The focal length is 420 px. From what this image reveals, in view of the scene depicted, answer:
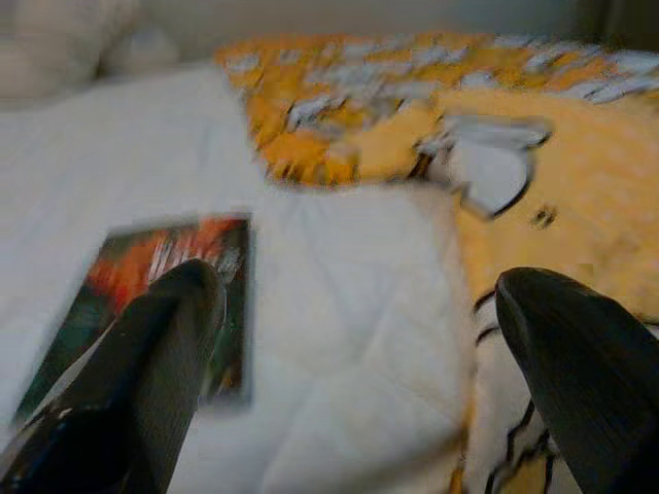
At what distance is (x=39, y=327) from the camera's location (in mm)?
319

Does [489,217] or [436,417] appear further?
[489,217]

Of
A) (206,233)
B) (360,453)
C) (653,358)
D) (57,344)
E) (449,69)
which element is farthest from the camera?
(449,69)

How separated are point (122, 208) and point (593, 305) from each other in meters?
0.49

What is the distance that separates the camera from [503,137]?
1.345 feet

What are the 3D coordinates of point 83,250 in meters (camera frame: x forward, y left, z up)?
(0.406, 0.238, -0.006)

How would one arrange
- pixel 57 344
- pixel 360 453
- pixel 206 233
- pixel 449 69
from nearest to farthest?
pixel 360 453
pixel 57 344
pixel 206 233
pixel 449 69

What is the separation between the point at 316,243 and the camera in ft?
1.25

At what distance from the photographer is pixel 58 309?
1.098 ft

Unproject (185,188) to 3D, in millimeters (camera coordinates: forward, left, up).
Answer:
(504, 172, 68)

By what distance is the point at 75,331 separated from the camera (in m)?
0.31

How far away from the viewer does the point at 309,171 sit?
0.49 metres

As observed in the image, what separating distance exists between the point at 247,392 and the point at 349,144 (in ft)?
1.11

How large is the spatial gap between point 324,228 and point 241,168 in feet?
0.64

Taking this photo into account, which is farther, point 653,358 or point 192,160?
point 192,160

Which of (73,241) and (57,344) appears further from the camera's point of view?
(73,241)

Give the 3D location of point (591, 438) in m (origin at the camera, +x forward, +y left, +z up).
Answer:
(0.071, -0.045, -0.033)

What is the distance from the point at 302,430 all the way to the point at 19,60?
1099mm

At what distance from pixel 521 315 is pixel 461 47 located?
1093 mm

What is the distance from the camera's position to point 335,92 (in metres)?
0.77

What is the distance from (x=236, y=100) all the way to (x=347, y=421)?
0.70 m

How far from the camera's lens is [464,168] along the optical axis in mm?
383

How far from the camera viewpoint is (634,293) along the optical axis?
304 mm
